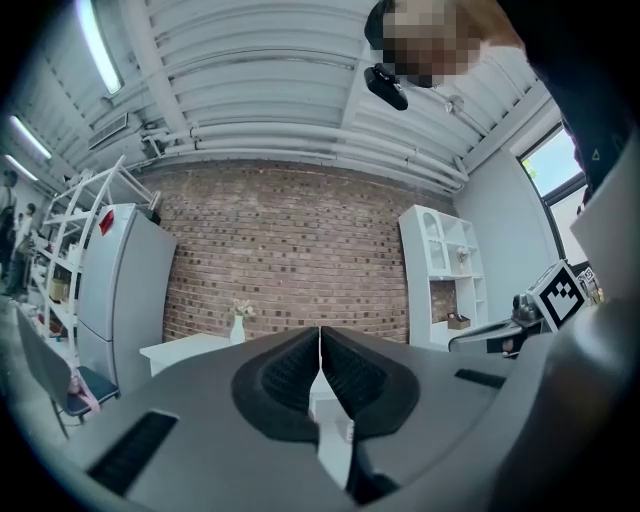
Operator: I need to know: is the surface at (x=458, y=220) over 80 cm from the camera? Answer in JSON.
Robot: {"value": true}
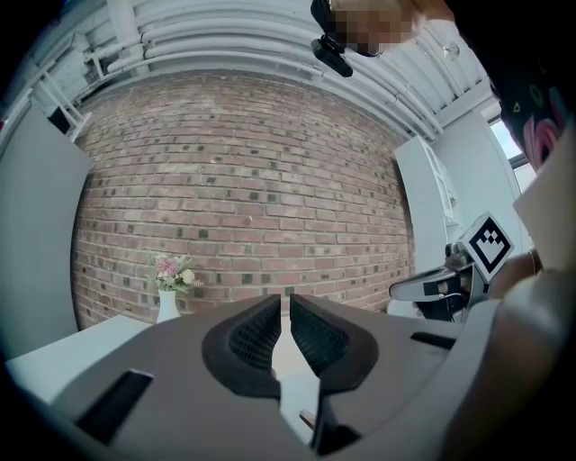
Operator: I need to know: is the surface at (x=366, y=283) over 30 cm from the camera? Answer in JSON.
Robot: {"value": true}
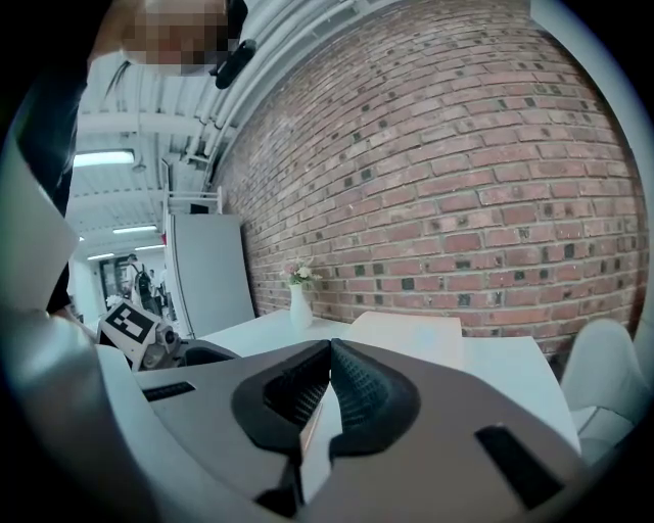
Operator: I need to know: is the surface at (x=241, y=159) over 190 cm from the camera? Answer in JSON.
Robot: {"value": false}
